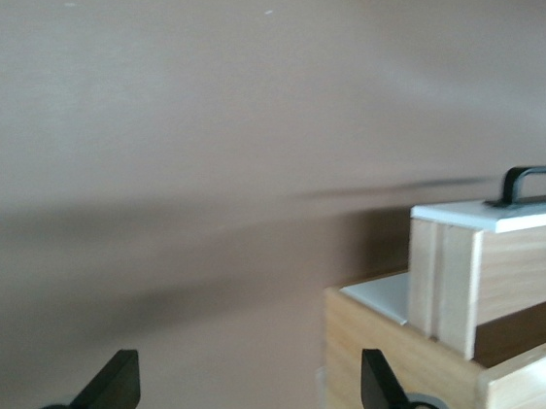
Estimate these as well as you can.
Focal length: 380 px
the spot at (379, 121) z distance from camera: 43cm
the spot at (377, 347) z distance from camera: 37cm
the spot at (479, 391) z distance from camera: 27cm
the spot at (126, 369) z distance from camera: 14cm
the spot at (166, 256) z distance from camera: 34cm
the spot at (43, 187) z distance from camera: 29cm
